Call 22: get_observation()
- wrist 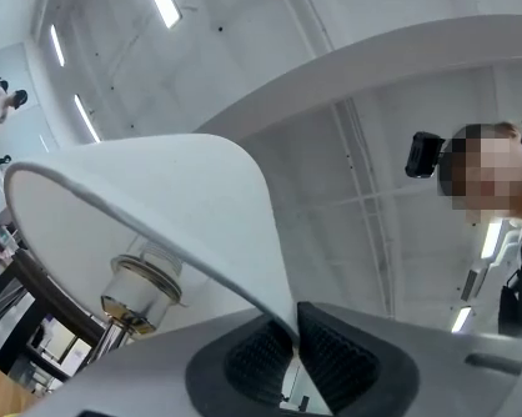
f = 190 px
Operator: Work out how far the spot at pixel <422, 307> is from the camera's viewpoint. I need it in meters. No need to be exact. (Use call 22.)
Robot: 3.0
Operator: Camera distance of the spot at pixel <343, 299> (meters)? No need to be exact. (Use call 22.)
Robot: 4.1
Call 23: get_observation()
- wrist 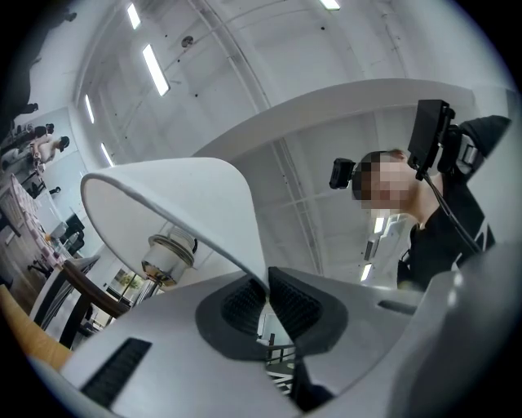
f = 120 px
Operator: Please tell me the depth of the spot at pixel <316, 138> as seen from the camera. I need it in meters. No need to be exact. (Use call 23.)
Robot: 1.8
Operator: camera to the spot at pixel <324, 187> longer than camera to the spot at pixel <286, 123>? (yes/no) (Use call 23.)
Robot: Yes.
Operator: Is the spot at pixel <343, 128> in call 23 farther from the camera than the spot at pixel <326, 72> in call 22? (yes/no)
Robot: Yes.
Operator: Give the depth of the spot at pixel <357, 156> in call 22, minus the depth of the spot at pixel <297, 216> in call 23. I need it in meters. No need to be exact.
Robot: -0.8
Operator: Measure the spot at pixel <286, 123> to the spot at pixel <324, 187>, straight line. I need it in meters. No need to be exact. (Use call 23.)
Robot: 1.9
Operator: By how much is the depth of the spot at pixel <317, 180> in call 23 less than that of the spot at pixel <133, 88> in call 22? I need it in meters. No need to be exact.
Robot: 0.9
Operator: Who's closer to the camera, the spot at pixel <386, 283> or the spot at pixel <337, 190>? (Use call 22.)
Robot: spot at pixel <337, 190>
